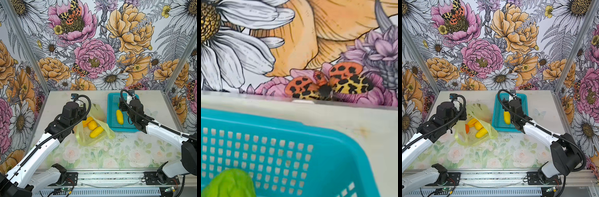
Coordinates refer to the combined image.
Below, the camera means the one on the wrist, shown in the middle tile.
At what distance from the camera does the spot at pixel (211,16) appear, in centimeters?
41.1
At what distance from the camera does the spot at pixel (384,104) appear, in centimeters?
59.9
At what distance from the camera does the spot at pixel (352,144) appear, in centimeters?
33.5
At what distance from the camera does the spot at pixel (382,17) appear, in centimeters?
46.8
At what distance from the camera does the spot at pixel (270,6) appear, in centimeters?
41.9
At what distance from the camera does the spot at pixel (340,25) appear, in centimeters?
46.3
